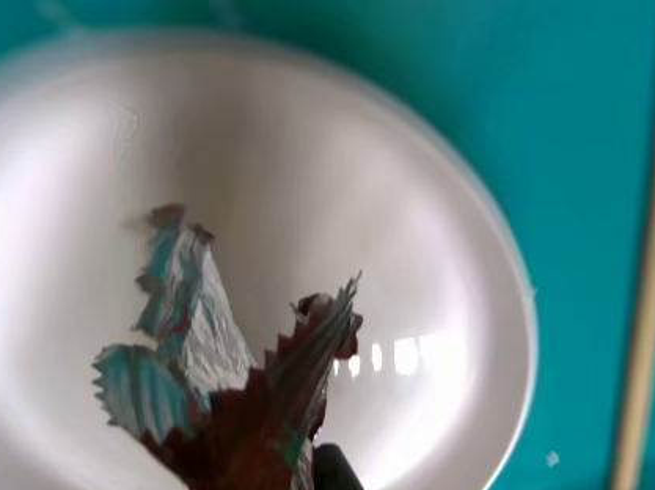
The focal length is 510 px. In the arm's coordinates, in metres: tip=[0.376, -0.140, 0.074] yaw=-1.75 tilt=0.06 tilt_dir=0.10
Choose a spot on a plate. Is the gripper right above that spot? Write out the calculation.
Plate: pixel (115, 124)
Spot straight below the gripper: (312, 303)
Gap right in the image ≈ -0.054 m
Gap up in the image ≈ 0.054 m
Image right, in the arm's axes = (cos(yaw), sin(yaw)) = (cos(-1.75), sin(-1.75)) = (-0.178, -0.984)
Image up, in the arm's axes = (-sin(yaw), cos(yaw)) = (0.984, -0.178)
Move = gap right * image right + gap up * image up = -0.054 * (-0.178, -0.984) + 0.054 * (0.984, -0.178) = (0.063, 0.044) m
New position = tip + move = (0.376, -0.140) + (0.063, 0.044) = (0.439, -0.096) m
Length of the move = sqrt(0.063^2 + 0.044^2) = 0.077 m
Lined up (within 0.02 m)? 0.077 >= 0.02, so no
